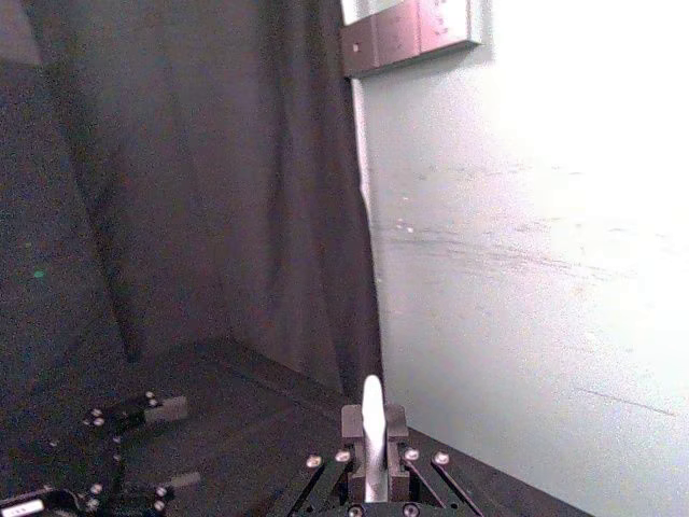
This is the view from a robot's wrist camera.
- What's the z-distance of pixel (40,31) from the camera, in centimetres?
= 60
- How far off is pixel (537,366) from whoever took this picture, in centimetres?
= 69
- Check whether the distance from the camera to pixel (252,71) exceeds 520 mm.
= yes
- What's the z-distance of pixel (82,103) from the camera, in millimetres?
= 645
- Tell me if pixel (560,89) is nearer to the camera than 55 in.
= yes
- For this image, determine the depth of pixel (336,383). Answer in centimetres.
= 93
